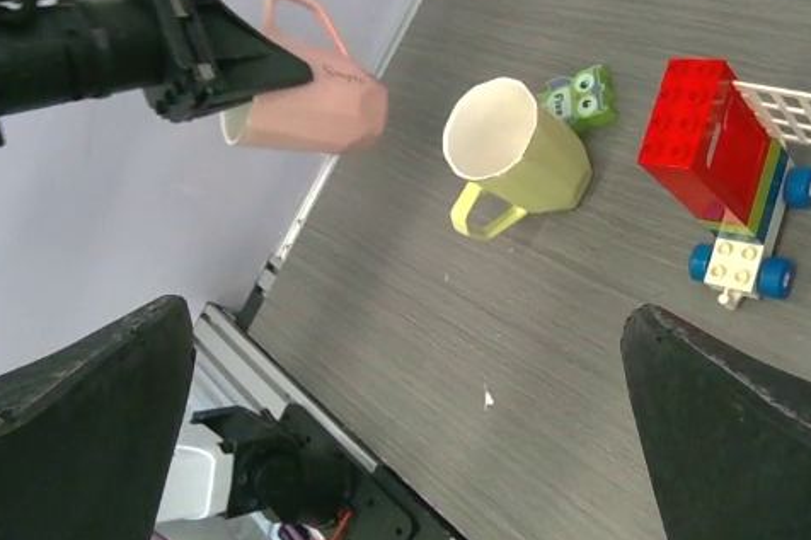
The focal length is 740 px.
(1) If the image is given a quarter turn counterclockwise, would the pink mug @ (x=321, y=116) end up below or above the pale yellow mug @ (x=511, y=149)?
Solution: below
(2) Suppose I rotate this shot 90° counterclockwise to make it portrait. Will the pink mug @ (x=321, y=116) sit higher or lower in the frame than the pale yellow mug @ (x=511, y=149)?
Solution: lower
